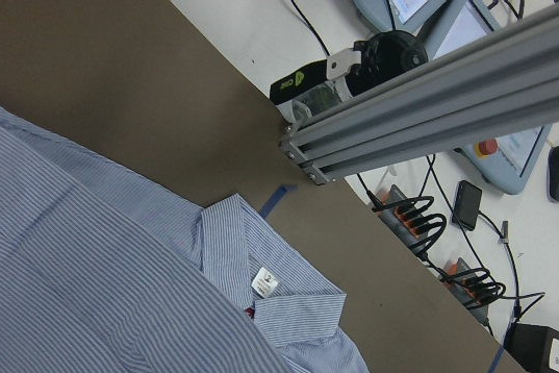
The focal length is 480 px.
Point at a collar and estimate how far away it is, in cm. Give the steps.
Location: (303, 309)
Endpoints: (202, 219), (327, 336)
Span in the image = √((327 - 202)² + (336 - 219)²) = 171 px
True span ≈ 18.1 cm
Distance = focal length × true span / span in the image = 480 × 18.1 / 171 = 50.8 cm
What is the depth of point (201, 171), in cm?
46.0
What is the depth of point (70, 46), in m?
0.402
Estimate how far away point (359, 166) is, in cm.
45.0
